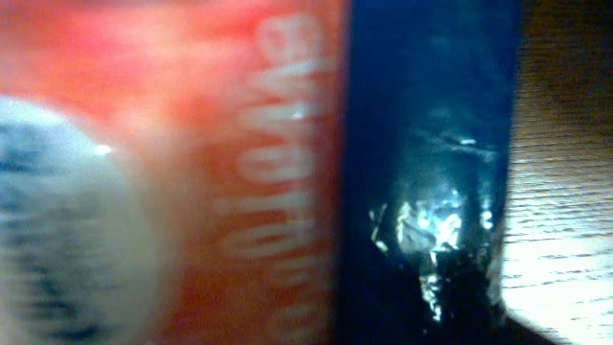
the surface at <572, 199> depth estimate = 10 cm
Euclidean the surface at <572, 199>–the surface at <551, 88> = 4 cm
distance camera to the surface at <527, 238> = 10 cm
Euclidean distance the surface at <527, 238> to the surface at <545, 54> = 6 cm
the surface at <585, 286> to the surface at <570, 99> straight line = 7 cm
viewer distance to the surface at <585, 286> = 11 cm
